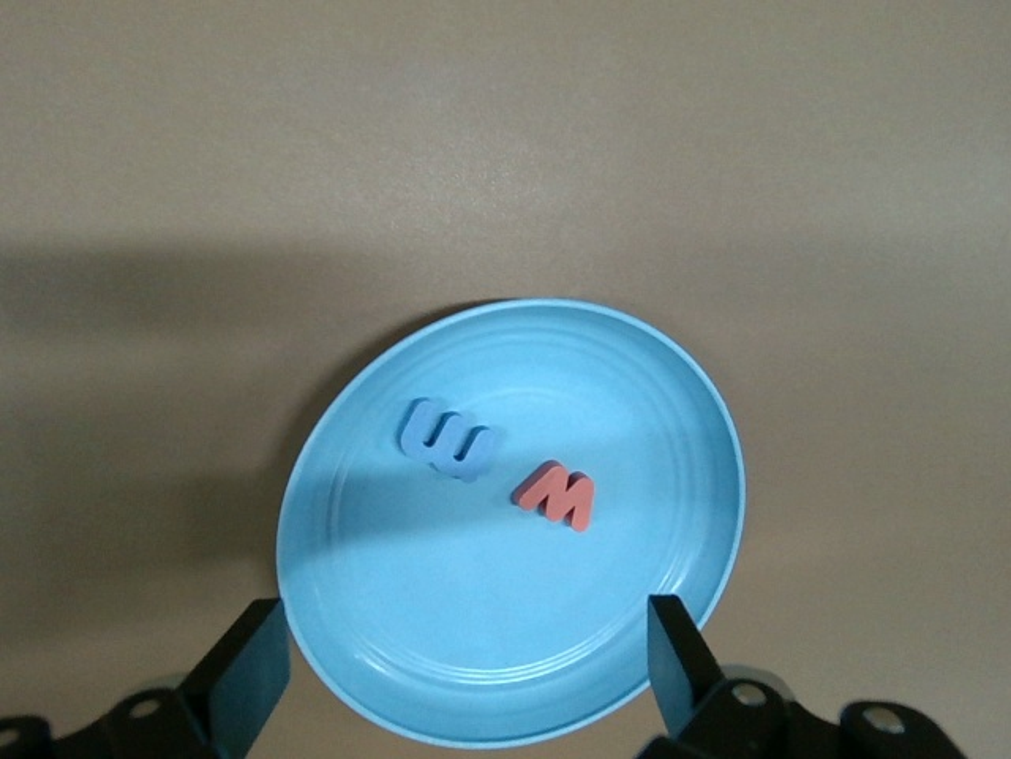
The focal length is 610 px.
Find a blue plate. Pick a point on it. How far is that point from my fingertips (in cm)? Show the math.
Where the fingertips would meet: pixel (468, 604), depth ~ 16.4 cm
Blue plate: pixel (471, 623), depth ~ 27.2 cm
Forward = object depth - fingertip depth = 27.2 - 16.4 = 10.8 cm
Right of the fingertips ~ -0.6 cm
Down from the fingertips ~ 4.8 cm
Distance = sqrt(forward**2 + right**2 + down**2) = sqrt(10.8**2 + (-0.6)**2 + 4.8**2) = 11.8 cm
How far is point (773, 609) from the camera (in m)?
0.322
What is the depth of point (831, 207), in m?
0.279
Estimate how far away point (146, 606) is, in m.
0.238
